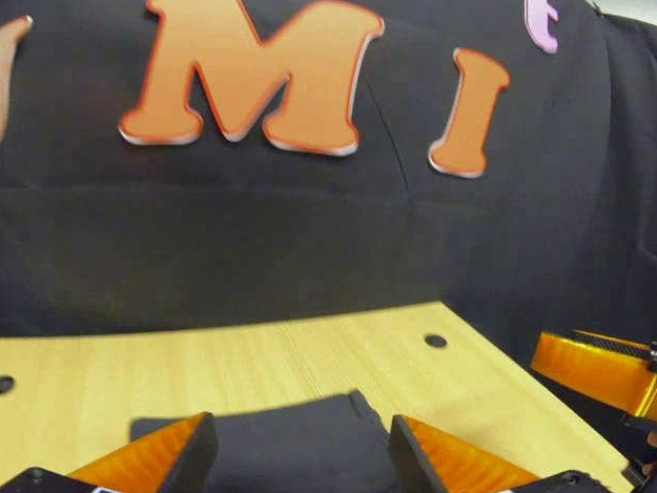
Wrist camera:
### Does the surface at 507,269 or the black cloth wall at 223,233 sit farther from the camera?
the surface at 507,269

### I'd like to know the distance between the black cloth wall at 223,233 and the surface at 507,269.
25.1 inches

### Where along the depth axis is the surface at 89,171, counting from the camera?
16.0 inches

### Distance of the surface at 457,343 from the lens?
30.3 inches

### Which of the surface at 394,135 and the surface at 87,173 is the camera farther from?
the surface at 394,135

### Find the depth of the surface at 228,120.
17.7 inches

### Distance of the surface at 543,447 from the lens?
17.4 inches

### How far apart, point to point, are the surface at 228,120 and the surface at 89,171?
9.1 inches

